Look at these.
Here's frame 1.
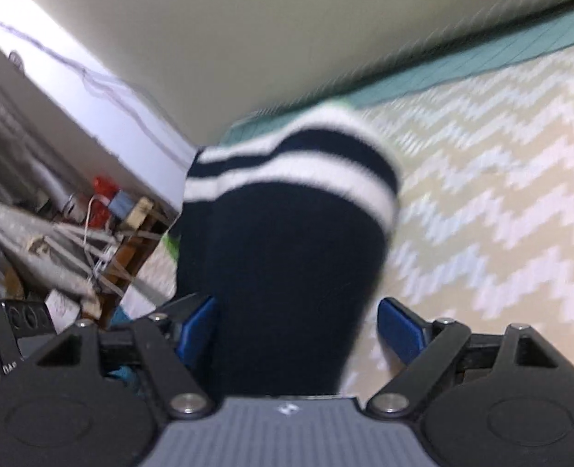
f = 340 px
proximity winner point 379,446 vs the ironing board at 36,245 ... point 379,446
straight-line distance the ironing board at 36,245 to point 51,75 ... 15.5in
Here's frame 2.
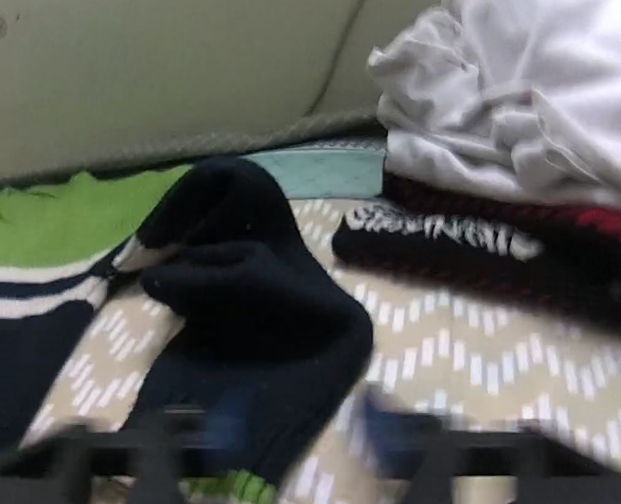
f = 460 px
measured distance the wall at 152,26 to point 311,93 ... 5.4in
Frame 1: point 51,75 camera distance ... 22.8in
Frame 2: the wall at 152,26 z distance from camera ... 12.1in
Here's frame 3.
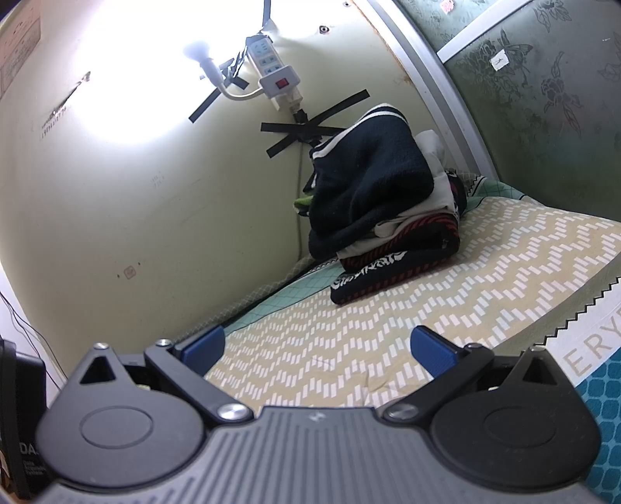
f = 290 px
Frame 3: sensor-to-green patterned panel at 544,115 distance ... 7.2in
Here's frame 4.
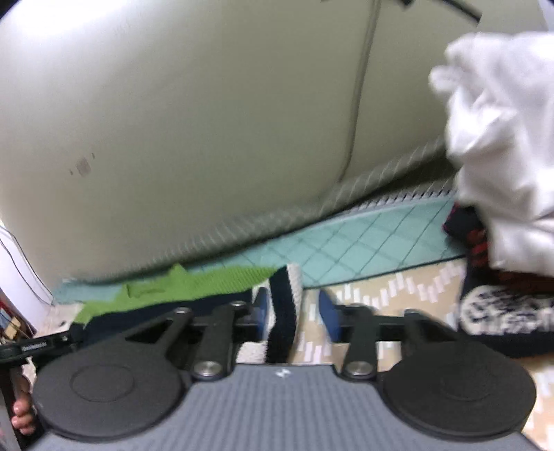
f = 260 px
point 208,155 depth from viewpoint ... 8.5in
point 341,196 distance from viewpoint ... 8.9in
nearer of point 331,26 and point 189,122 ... point 331,26
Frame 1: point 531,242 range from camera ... 4.8in
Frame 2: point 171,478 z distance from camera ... 2.5in
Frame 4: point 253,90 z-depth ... 7.2in
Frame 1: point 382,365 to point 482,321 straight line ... 2.0in
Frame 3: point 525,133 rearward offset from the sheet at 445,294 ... 2.0in
